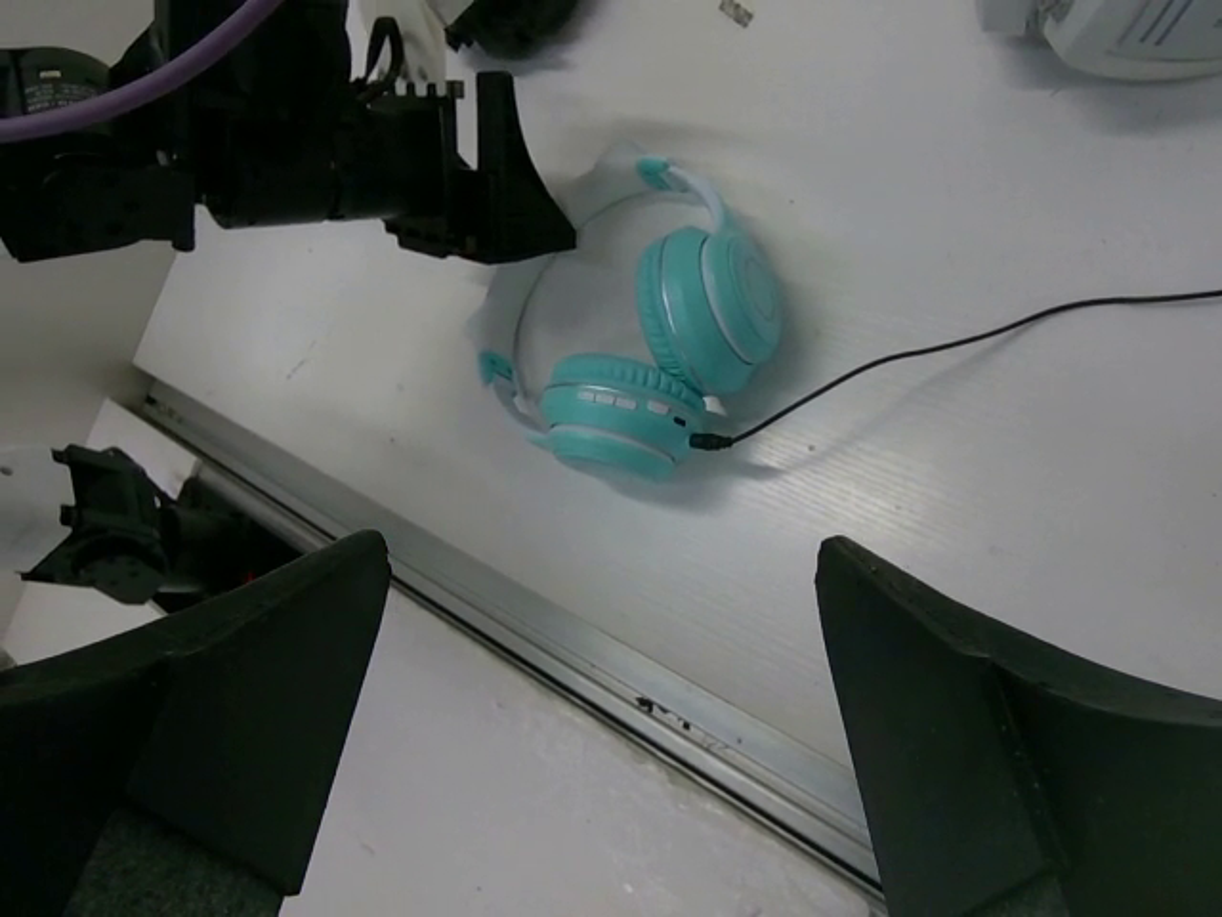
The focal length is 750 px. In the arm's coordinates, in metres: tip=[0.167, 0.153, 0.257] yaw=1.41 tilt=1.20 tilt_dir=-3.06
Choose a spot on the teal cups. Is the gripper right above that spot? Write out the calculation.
Teal cups: pixel (707, 306)
Where the gripper would land: (882, 611)
Gap right in the image: about -0.054 m
Gap up in the image: about 0.138 m
Image right, in the arm's axes = (cos(yaw), sin(yaw)) = (cos(1.41), sin(1.41)) = (0.160, 0.987)
Image up, in the arm's axes = (-sin(yaw), cos(yaw)) = (-0.987, 0.160)
Move = gap right * image right + gap up * image up = -0.054 * (0.160, 0.987) + 0.138 * (-0.987, 0.160) = (-0.145, -0.031) m
Goal = tip + move = (0.167, 0.153) + (-0.145, -0.031) = (0.022, 0.122) m
Distance to move = sqrt((-0.145)^2 + (-0.031)^2) = 0.148 m
Lined up (within 0.02 m)? 0.148 >= 0.02, so no
